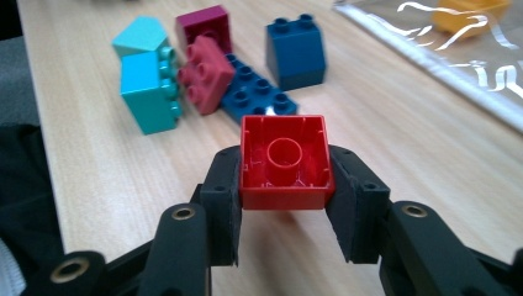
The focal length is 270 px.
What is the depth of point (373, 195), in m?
0.069
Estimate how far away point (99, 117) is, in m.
0.162
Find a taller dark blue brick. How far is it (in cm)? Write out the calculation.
Pixel: (296, 64)
Edges: (288, 21), (300, 87)
Span in pixels = sqrt((300 - 288)^2 + (87 - 21)^2) = 67 px
True span: about 4.1 cm
Distance from the camera = focal length * true span / span in pixels = 270 * 4.1 / 67 = 16.5 cm
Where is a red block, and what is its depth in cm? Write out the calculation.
Pixel: (285, 174)
Edges: (286, 116), (286, 209)
Span in pixels = 209 - 116 = 93 px
True span: about 3.3 cm
Distance from the camera = focal length * true span / span in pixels = 270 * 3.3 / 93 = 9.6 cm
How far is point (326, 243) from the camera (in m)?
0.118
